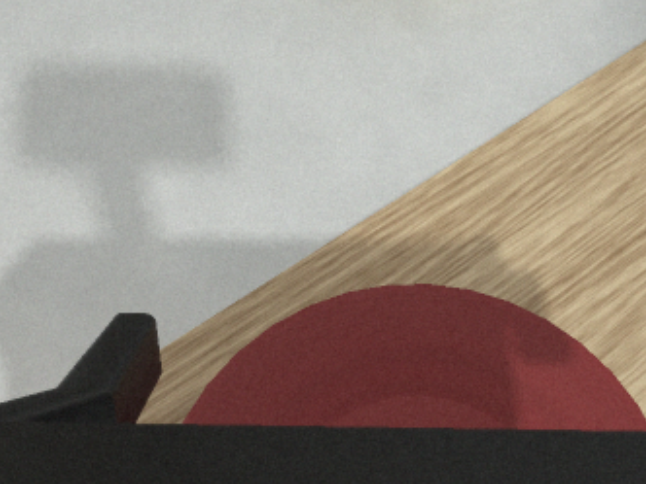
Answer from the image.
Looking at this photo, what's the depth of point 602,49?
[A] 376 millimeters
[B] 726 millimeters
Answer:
[A] 376 millimeters
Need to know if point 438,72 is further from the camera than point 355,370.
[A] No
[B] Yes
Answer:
[B] Yes
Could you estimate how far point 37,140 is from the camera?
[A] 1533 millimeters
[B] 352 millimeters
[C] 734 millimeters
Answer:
[B] 352 millimeters
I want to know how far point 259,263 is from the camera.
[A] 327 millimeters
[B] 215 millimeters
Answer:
[A] 327 millimeters
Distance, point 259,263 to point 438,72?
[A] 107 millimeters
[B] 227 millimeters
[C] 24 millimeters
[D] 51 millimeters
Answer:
[A] 107 millimeters
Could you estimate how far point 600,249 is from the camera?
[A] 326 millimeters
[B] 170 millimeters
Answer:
[A] 326 millimeters
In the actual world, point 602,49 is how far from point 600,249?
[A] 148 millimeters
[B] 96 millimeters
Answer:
[B] 96 millimeters
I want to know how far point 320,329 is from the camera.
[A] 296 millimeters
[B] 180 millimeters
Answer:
[A] 296 millimeters
